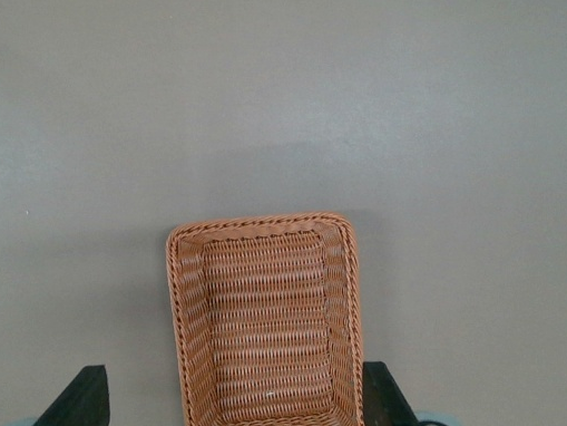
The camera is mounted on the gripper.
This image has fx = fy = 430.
From the viewpoint of this shot, is the brown table at pixel (x=241, y=78) under 30 cm away? True or false? Answer: False.
Give me the range from the camera to the basket at pixel (x=266, y=338). Answer in centimeters. No need to be exact. Reply in plain English. Answer: The distance from the camera to the basket at pixel (x=266, y=338) is 62 cm.
Please tell me the depth of the spot at (x=214, y=20) as seen from the camera. Answer in centimeters. No need to be exact. Reply in plain English. Answer: From the viewpoint of this photo, the spot at (x=214, y=20) is 58 cm away.
From this vantage point, how far off is the spot at (x=164, y=22), in centimeters? No need to be exact. Reply in plain English. Answer: The distance between the lens and the spot at (x=164, y=22) is 58 cm.
I want to know how far the spot at (x=469, y=92) is from the camera. Answer in centimeters. No need to be exact. Reply in plain English. Answer: The spot at (x=469, y=92) sits 59 cm from the camera.
Estimate the camera's range to the spot at (x=422, y=108). Answer in centimeters. No need to be exact. Reply in plain English. Answer: The estimated depth of the spot at (x=422, y=108) from the camera is 59 cm.
